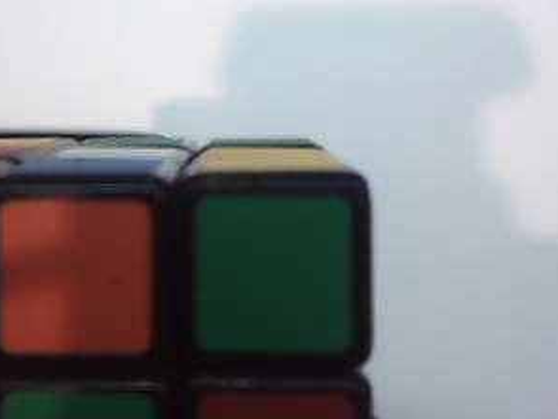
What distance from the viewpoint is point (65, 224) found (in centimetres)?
8.4

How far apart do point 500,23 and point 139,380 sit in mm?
200

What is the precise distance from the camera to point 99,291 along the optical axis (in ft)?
0.278

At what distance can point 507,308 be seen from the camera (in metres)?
0.252

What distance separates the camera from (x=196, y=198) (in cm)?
8.5

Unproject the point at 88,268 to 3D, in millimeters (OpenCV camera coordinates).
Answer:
(-19, 6, 84)

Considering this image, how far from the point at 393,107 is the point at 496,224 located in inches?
1.71

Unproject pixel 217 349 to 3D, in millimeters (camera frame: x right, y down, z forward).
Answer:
(-6, 14, 87)

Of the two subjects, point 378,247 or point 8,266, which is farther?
point 378,247

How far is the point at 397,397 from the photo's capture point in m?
0.252

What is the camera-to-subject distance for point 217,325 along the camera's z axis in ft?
0.283

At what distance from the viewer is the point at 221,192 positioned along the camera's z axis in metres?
0.085

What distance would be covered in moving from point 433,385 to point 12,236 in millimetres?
187

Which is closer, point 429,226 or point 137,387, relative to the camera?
point 137,387

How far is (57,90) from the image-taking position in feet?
0.848

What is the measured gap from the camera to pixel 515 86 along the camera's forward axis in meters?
0.254

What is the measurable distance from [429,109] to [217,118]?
0.203 feet

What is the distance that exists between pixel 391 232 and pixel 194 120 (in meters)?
0.066

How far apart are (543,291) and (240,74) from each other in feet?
0.343

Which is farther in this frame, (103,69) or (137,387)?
(103,69)

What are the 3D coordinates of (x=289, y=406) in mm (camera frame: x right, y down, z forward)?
(1, 19, 87)
